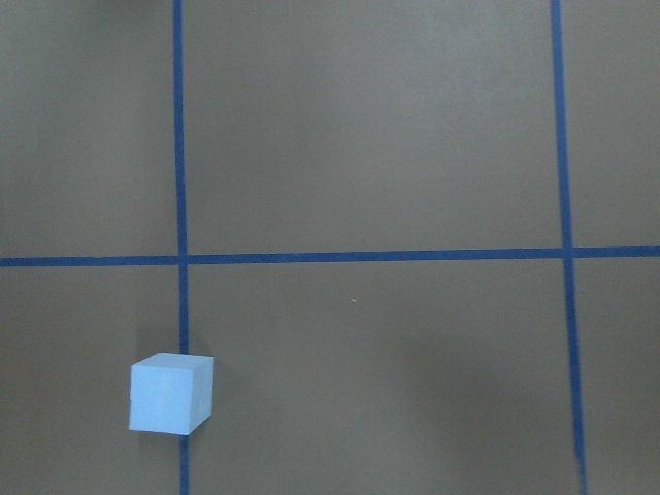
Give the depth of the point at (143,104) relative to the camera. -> Roughly 13.2 inches from the viewpoint.
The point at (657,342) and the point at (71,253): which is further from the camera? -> The farther one is the point at (71,253).
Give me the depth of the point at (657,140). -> Roughly 11.9 inches from the viewpoint.
